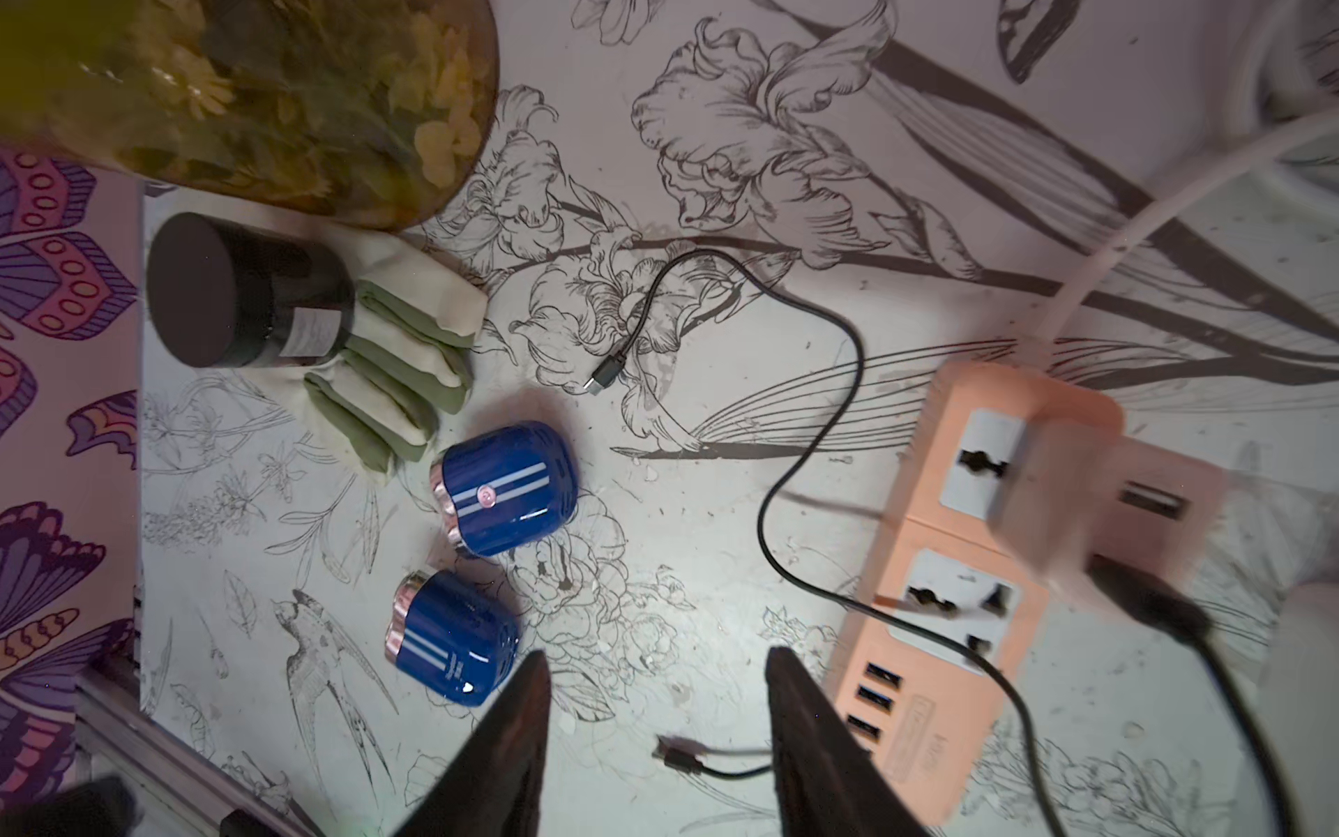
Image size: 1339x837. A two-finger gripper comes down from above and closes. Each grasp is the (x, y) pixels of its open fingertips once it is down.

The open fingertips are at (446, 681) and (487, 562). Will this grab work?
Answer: Yes

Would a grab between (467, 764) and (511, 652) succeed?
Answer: No

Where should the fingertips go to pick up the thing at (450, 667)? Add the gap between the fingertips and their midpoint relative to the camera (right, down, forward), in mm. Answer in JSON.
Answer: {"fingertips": [[490, 703], [508, 581]], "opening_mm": 71, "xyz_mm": [-88, 121, 262]}

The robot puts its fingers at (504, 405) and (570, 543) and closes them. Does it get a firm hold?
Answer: Yes

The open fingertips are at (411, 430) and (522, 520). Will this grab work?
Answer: No

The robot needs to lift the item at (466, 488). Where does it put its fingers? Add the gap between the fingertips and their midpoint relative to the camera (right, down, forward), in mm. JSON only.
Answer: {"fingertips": [[487, 407], [543, 559]], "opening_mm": 81, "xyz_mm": [-75, 36, 248]}

